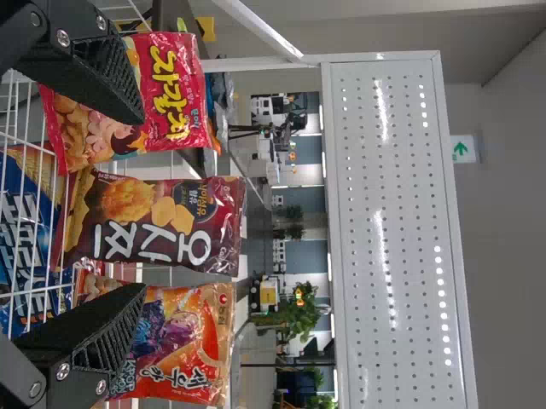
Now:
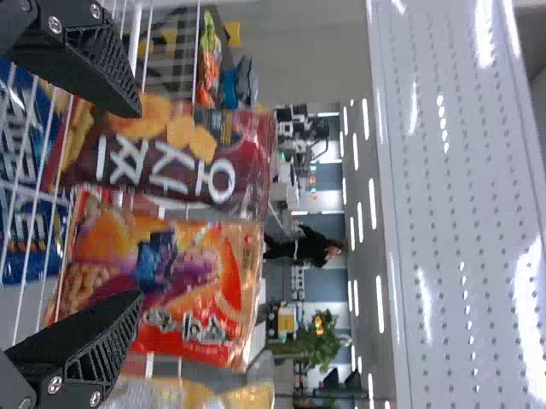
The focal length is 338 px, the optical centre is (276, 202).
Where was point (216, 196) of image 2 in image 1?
[195, 261]
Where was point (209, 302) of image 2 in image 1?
[192, 356]
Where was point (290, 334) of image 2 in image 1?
[272, 306]
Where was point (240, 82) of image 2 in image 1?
[215, 83]
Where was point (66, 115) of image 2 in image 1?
[63, 205]
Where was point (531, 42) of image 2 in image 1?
[497, 37]
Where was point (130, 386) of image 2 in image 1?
out of view
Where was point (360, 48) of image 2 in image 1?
[335, 41]
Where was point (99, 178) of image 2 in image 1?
[96, 256]
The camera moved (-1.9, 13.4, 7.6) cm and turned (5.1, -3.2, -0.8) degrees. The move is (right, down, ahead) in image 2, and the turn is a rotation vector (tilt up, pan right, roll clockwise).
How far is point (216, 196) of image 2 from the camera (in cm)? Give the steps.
In image 1: (195, 261)
Lens distortion: small
Without the rotation = (195, 261) rotated by (-5.1, 3.2, 0.8) degrees = (212, 291)
Parallax in y = 291 - 196 = 95 px
Pixels from centre = 291 - 202 = 89 px
Depth = (focal length * move down - pixels from centre * move ahead) / parallax = (338 * 13.4 - 89 * 7.6) / 95 = (4529.2 - 676.4) / 95 = 3852.8 / 95 = 40.6 cm
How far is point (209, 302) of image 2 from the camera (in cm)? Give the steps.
In image 1: (192, 356)
Lens distortion: small
Without the rotation = (192, 356) rotated by (-5.1, 3.2, 0.8) degrees = (206, 391)
Parallax in y = 391 - 302 = 89 px
Pixels from centre = 391 - 202 = 189 px
Depth = (focal length * move down - pixels from centre * move ahead) / parallax = (338 * 13.4 - 189 * 7.6) / 89 = (4529.2 - 1436.4) / 89 = 3092.8 / 89 = 34.8 cm
